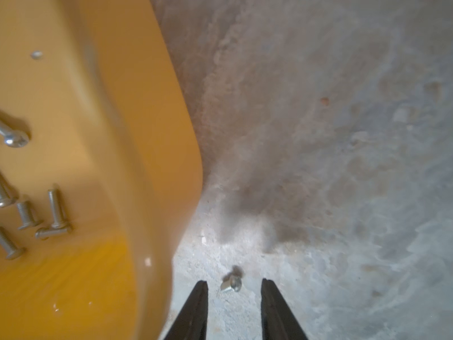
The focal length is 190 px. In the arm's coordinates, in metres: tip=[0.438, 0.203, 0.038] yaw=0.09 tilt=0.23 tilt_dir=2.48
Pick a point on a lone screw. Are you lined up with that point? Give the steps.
Lone screw: at (232, 285)
Spot straight below the gripper: (241, 260)
Offset right in the image ≈ -0.006 m
Offset up in the image ≈ -0.019 m
Image right, in the arm's axes = (cos(yaw), sin(yaw)) = (cos(0.09), sin(0.09)) = (0.996, 0.090)
Image up, in the arm's axes = (-sin(yaw), cos(yaw)) = (-0.090, 0.996)
Move = offset right × image right + offset up × image up = -0.006 × (0.996, 0.090) + (-0.019) × (-0.090, 0.996) = (-0.004, -0.019) m
New position = tip + move = (0.438, 0.203) + (-0.004, -0.019) = (0.434, 0.184) m
Distance to move = √((-0.004)² + (-0.019)²) = 0.019 m
Lined up (within 0.02 m)? 0.019 < 0.02, so yes
